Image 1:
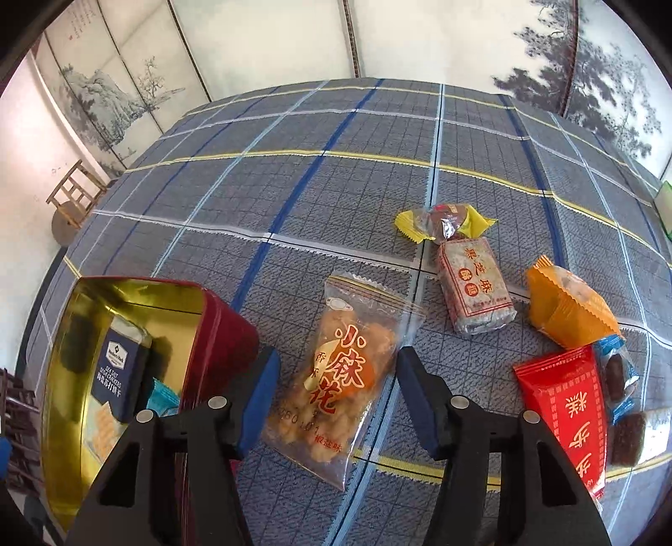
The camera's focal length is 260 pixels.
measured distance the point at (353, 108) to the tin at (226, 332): 30.7 centimetres
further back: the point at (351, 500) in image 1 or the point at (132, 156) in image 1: the point at (132, 156) in image 1
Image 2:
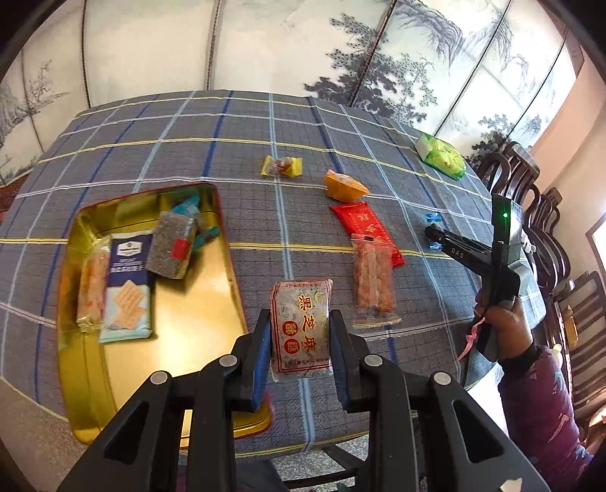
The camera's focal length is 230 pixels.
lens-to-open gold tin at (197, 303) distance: 20.6 centimetres
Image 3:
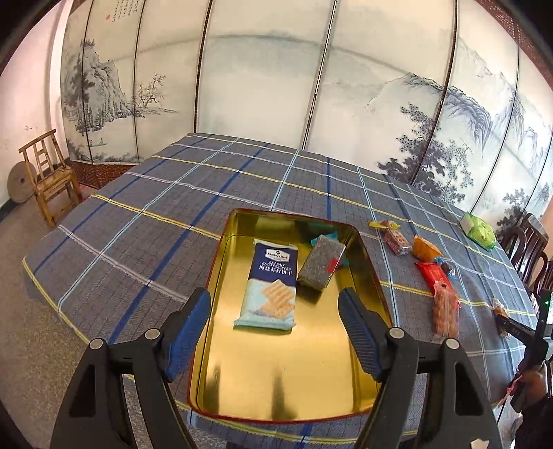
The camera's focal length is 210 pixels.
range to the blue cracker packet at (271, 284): 22.8 centimetres
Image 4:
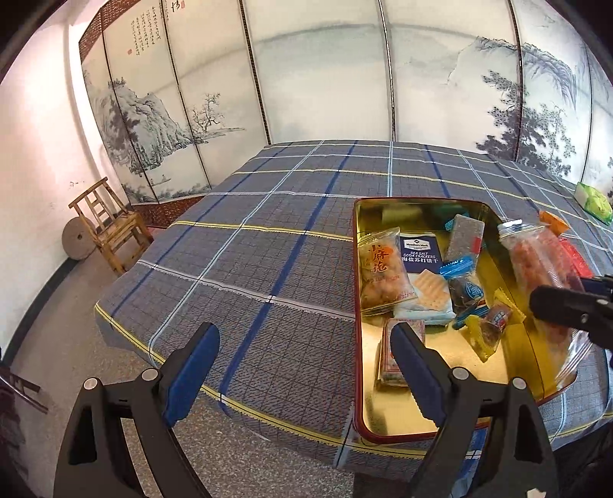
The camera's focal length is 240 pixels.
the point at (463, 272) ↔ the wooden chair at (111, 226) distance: 204.9 centimetres
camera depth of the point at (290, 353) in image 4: 18.2 centimetres
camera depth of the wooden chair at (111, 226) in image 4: 136.6 centimetres
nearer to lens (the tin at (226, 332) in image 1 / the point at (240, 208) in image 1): the tin at (226, 332) in image 1
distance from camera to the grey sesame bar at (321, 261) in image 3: 24.0 centimetres
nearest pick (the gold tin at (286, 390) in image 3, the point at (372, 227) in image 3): the gold tin at (286, 390) in image 3
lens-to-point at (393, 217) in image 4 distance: 26.3 centimetres
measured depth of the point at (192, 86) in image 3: 70.8 centimetres
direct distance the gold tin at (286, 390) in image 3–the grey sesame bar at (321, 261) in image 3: 14.6 centimetres
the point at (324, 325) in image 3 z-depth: 21.7 centimetres
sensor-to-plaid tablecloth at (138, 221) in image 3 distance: 29.0 centimetres
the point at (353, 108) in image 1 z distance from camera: 27.5 centimetres
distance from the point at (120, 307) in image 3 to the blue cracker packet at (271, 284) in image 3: 17.6 centimetres
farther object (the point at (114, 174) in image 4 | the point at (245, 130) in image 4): the point at (114, 174) in image 4
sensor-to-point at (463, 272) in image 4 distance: 18.0 centimetres
